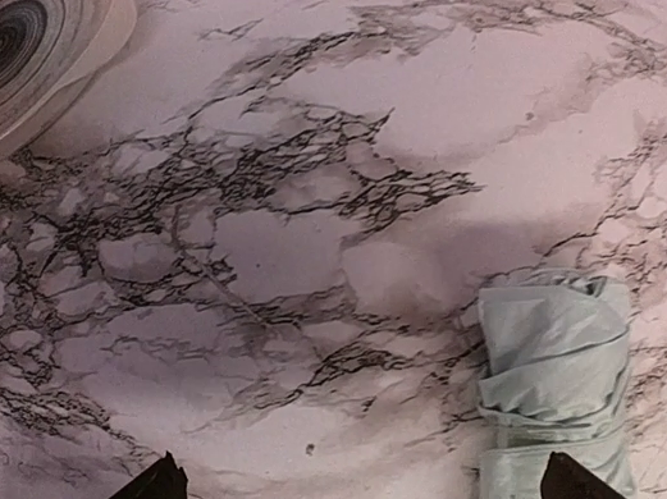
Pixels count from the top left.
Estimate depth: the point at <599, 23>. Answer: It's 23.3 centimeters away.
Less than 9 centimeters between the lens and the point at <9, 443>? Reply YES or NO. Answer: NO
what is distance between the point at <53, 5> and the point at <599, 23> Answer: I'd say 36.0 centimeters.
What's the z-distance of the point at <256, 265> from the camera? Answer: Roughly 18.7 centimeters.
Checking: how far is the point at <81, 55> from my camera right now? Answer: It's 17.6 centimeters away.
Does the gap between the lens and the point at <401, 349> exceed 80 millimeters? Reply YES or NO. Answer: YES
